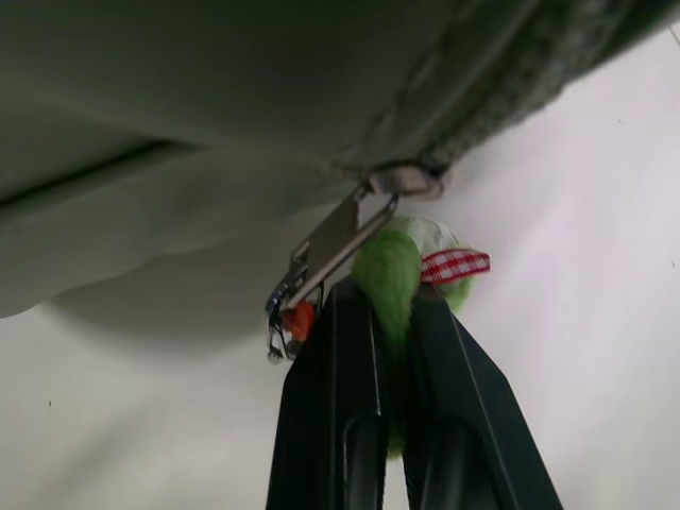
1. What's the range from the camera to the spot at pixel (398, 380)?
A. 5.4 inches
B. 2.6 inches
B
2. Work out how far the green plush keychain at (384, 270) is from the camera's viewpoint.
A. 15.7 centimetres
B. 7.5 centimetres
B
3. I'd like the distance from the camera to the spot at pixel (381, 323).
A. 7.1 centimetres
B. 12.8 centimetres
A
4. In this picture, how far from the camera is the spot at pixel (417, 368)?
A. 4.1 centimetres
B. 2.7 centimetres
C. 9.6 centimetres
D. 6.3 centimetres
D
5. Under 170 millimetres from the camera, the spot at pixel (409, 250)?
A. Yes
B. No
A
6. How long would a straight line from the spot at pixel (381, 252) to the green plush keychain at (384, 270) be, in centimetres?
0.4 centimetres
